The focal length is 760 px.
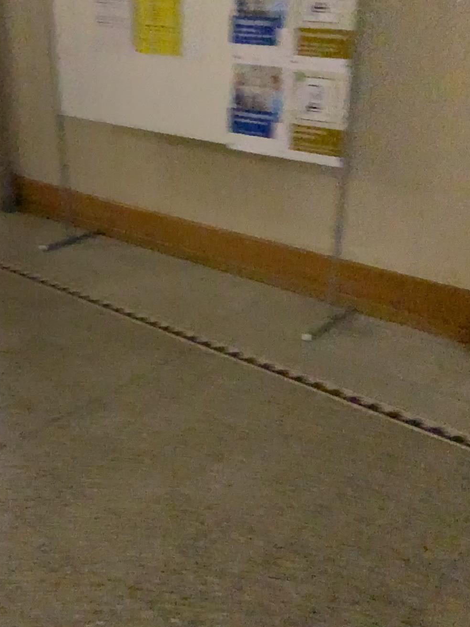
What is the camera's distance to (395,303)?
3.52m

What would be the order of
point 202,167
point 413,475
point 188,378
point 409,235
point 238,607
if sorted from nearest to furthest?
point 238,607
point 413,475
point 188,378
point 409,235
point 202,167

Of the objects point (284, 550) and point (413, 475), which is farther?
point (413, 475)

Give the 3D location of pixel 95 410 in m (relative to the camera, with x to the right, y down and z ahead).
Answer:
(-0.52, 0.36, 2.76)

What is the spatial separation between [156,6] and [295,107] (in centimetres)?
90

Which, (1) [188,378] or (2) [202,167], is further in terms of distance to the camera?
(2) [202,167]

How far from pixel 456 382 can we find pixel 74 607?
1.76 m

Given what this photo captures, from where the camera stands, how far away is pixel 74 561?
6.70ft

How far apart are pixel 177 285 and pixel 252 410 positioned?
1295 mm

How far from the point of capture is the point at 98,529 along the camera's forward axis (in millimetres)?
2173

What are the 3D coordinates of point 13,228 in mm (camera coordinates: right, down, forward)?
(-1415, -541, 4779)

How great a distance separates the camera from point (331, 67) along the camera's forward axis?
3.12m

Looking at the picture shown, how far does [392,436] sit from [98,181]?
2.73m

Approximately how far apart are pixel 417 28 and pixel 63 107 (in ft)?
6.65

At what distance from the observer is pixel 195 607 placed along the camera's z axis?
1.90 m

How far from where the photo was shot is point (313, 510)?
7.46 feet

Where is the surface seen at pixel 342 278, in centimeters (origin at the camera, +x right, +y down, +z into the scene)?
(52, -17, 371)

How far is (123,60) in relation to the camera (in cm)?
385

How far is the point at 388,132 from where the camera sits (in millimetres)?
3343

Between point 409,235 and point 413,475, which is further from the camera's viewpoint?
point 409,235

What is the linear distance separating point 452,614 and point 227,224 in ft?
8.43

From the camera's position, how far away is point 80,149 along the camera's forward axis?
4.67m

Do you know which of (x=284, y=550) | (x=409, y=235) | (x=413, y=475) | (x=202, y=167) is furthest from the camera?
(x=202, y=167)
